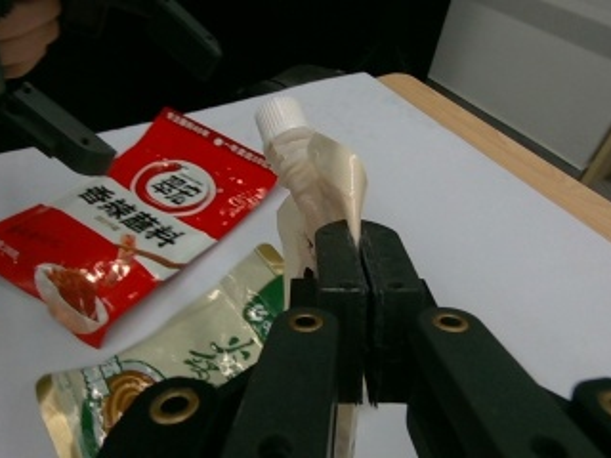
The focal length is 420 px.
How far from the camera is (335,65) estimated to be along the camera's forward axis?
1.40 meters

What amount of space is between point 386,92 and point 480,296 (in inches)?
12.89

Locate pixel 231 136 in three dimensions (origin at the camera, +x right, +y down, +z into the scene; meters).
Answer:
(-0.081, -0.103, 0.465)

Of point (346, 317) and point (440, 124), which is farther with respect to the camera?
point (440, 124)

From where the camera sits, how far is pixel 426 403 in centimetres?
6.9

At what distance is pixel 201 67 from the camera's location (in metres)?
0.24

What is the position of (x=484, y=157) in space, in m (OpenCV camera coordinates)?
(0.198, -0.080, 0.454)

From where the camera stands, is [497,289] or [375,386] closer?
[375,386]

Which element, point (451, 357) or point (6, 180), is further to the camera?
point (6, 180)

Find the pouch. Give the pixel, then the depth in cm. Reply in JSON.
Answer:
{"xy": [317, 180], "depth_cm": 11.1}

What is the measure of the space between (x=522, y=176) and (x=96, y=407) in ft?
1.50

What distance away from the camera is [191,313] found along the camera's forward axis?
0.963 ft

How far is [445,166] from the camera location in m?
0.44

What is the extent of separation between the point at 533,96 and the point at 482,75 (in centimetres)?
21.9

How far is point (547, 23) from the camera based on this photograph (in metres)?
1.27

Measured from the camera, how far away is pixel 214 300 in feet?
1.00

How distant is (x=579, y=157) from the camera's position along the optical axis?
1341 mm

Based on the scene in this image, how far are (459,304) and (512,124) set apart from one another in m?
1.42
